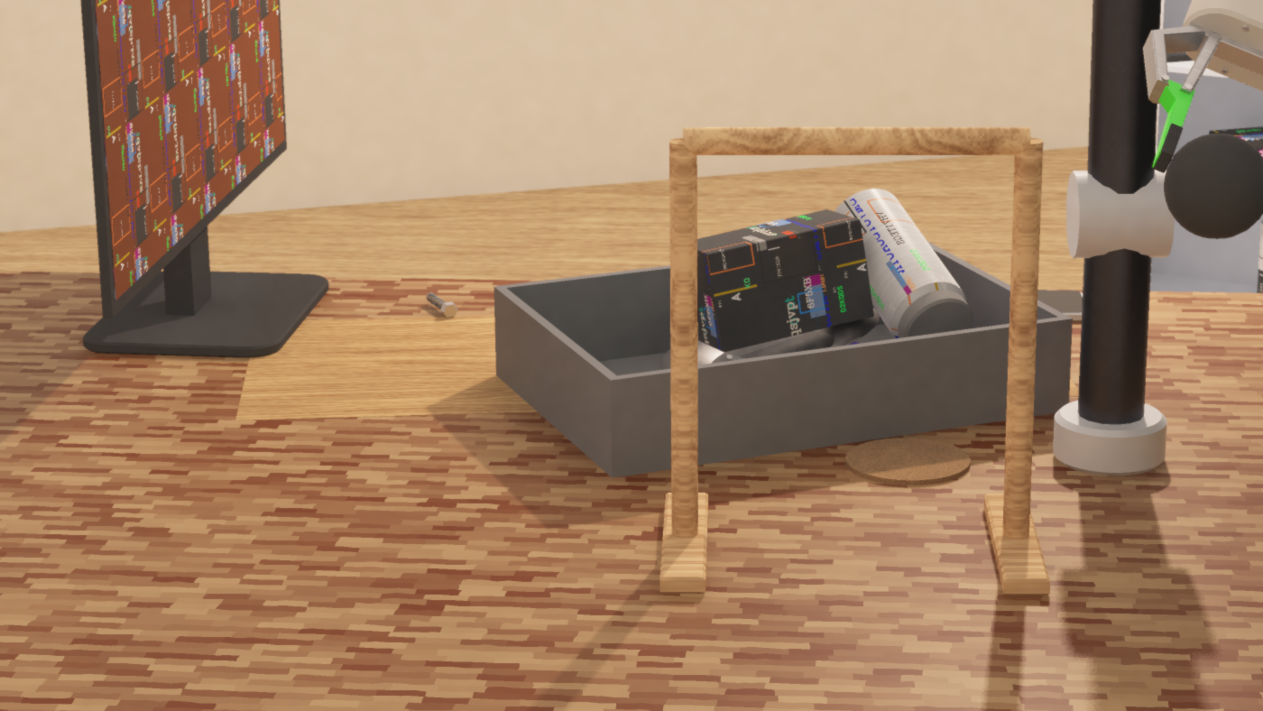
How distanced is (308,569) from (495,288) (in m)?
0.430

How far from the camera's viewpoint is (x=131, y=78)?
2203 millimetres

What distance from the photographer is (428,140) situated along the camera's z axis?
220.61 inches

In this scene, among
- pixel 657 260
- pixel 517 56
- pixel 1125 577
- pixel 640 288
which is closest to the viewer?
pixel 1125 577

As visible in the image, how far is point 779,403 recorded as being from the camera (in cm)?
210.5

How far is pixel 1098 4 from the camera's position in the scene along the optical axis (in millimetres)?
1994

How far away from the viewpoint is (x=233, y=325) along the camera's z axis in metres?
2.405

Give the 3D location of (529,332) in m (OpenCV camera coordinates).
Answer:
(-0.080, -0.018, 2.209)

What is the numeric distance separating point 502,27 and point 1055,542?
3755 mm

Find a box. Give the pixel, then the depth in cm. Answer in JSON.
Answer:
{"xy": [781, 280], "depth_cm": 220.2}

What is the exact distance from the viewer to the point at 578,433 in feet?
6.982

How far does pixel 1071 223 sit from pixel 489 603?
20.60 inches

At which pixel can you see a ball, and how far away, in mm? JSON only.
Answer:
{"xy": [1215, 186], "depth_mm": 1666}

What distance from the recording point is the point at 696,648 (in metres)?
1.778

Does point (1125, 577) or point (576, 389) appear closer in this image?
point (1125, 577)

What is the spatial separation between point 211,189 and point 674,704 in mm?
903

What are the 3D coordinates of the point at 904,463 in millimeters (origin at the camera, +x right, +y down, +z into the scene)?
(200, 79, 2083)

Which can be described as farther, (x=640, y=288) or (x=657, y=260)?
(x=657, y=260)

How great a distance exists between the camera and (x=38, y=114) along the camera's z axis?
5.381 metres
